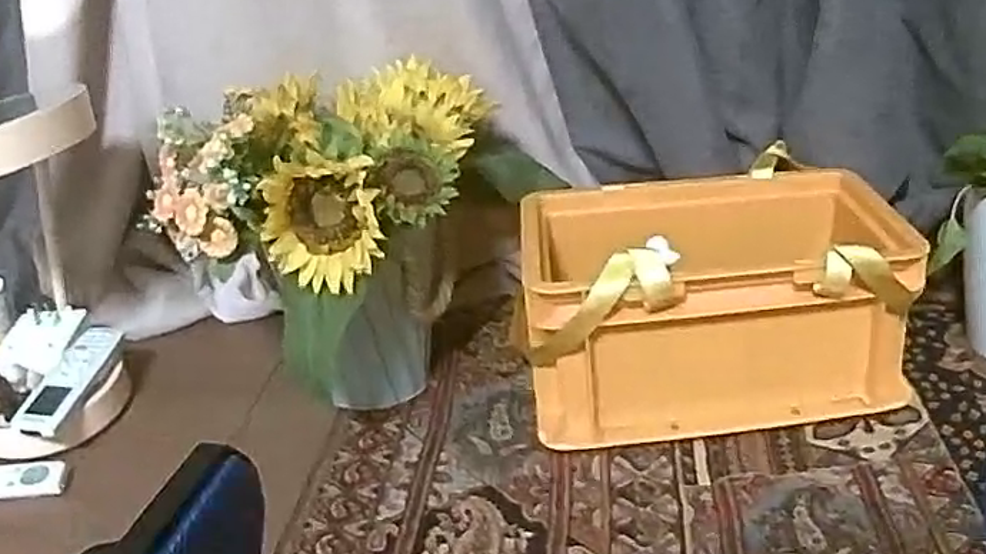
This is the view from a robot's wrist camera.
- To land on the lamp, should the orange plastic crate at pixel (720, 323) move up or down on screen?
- Up
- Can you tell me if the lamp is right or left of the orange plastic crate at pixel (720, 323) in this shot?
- Left
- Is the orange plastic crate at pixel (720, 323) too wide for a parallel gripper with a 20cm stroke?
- Yep
